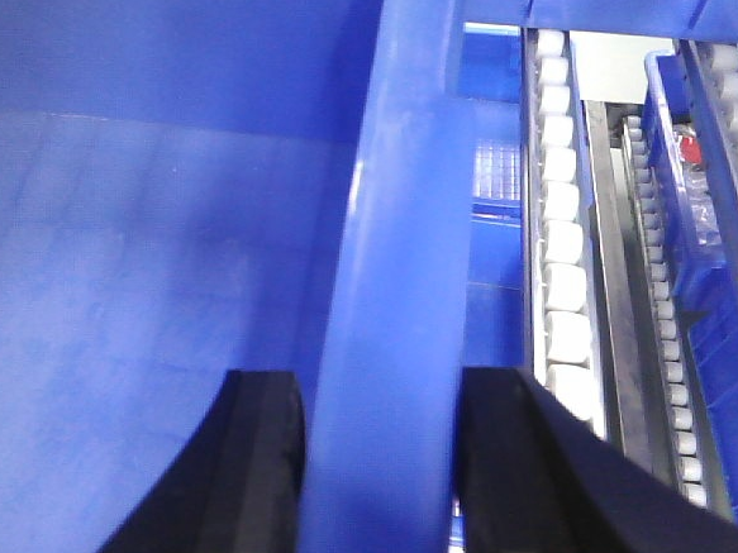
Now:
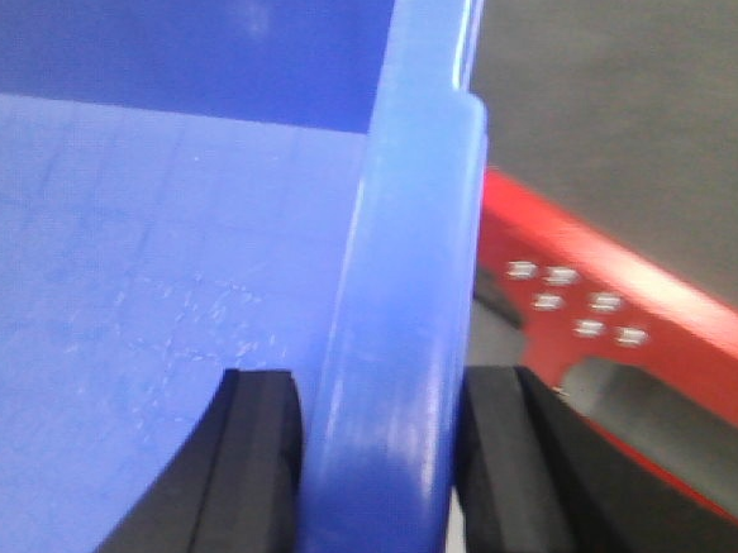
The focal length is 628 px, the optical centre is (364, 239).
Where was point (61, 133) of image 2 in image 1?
[51, 142]
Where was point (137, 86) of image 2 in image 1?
[129, 97]
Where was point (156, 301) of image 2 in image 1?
[144, 310]
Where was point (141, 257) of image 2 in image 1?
[129, 266]
